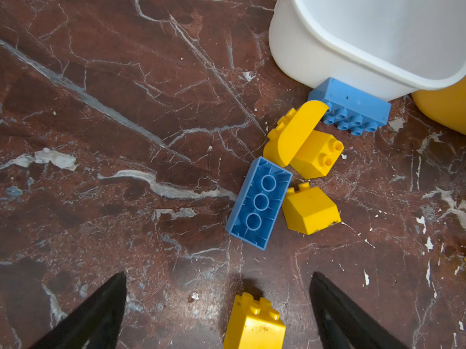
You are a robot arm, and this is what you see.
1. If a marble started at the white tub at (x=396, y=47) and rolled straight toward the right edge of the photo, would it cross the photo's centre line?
No
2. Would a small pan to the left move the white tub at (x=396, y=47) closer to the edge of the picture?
Yes
